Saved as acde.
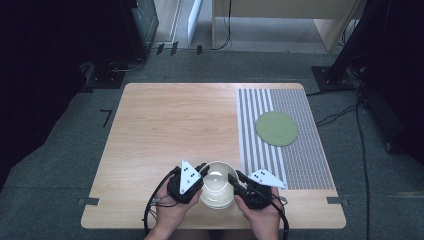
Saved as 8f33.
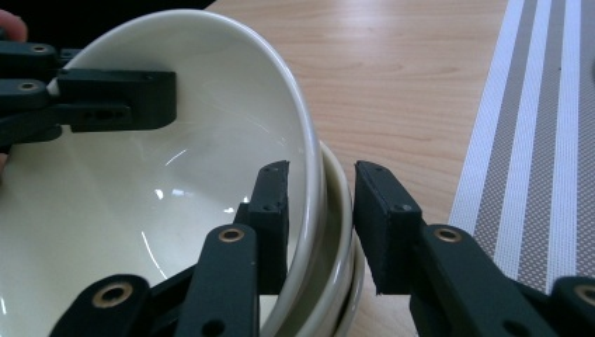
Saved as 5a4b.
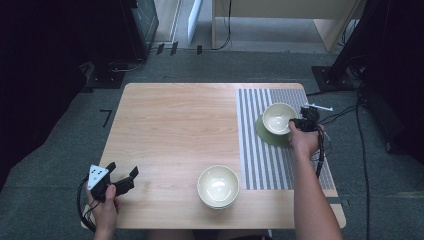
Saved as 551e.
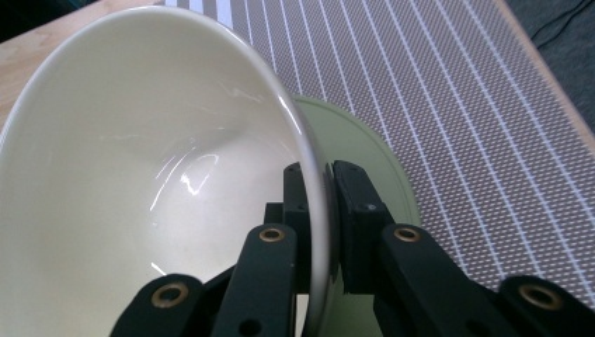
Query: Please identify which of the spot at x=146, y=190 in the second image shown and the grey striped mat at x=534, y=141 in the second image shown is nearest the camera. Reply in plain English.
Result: Should be the spot at x=146, y=190 in the second image shown.
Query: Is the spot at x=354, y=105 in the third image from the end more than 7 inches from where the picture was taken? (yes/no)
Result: Yes
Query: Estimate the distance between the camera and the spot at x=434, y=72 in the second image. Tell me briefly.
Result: Maybe 11.0 inches.
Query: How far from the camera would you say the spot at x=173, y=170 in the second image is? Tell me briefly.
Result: Maybe 6.7 inches.
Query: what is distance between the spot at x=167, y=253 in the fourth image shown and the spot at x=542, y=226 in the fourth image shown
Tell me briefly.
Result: roughly 7.0 inches
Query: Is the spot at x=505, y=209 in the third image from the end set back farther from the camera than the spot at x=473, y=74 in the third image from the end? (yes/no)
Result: No
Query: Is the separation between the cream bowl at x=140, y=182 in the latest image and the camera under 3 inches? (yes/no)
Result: No
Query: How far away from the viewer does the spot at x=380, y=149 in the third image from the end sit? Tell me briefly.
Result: Roughly 9.2 inches from the viewpoint.
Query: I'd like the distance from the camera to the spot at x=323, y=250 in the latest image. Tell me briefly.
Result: Somewhere near 2.9 inches.
